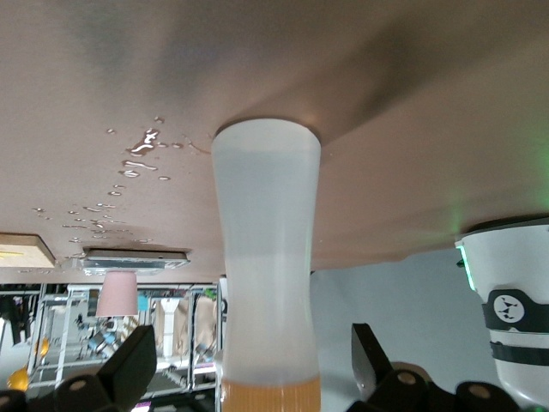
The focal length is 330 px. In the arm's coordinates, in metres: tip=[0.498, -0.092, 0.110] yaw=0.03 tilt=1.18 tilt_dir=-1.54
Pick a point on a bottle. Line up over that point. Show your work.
Bottle: pixel (267, 257)
Going straight down, the gripper lands at: (254, 328)
Offset right in the picture ≈ 0.006 m
Offset up in the picture ≈ -0.001 m
Picture right, in the arm's axes = (cos(yaw), sin(yaw)) = (cos(0.03), sin(0.03)) = (1.000, 0.030)
Picture up, in the arm's axes = (-sin(yaw), cos(yaw)) = (-0.030, 1.000)
Move = offset right × picture right + offset up × picture up = 0.006 × (1.000, 0.030) + (-0.001) × (-0.030, 1.000) = (0.006, -0.001) m
Target = tip + move = (0.498, -0.092) + (0.006, -0.001) = (0.504, -0.093) m
Length of the move = √(0.006² + (-0.001)²) = 0.006 m
Lined up to begin with (within 0.02 m)? 0.006 < 0.02, so yes
